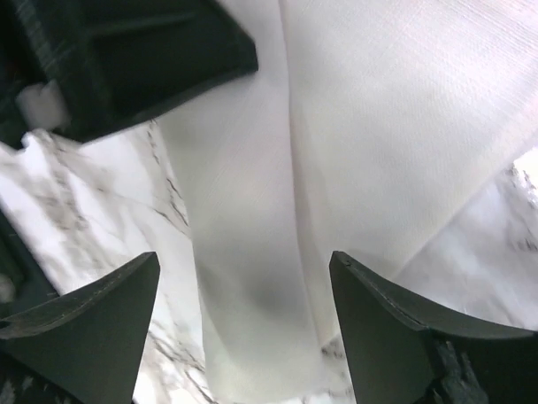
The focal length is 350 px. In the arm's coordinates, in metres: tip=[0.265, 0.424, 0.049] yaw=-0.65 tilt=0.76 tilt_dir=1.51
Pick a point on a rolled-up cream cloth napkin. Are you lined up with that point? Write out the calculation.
Rolled-up cream cloth napkin: pixel (381, 108)
Spot straight below the gripper: (273, 239)
Gap right in the image ≈ 0.047 m
Gap up in the image ≈ 0.062 m
Image right, in the arm's axes = (cos(yaw), sin(yaw)) = (cos(-0.65), sin(-0.65)) = (0.796, -0.605)
Image up, in the arm's axes = (-sin(yaw), cos(yaw)) = (0.605, 0.796)
Move = gap right * image right + gap up * image up = 0.047 * (0.796, -0.605) + 0.062 * (0.605, 0.796) = (0.075, 0.021) m
New position = tip + move = (0.265, 0.424) + (0.075, 0.021) = (0.340, 0.445) m
Length of the move = sqrt(0.075^2 + 0.021^2) = 0.078 m
Lined up (within 0.02 m)? 0.078 >= 0.02, so no
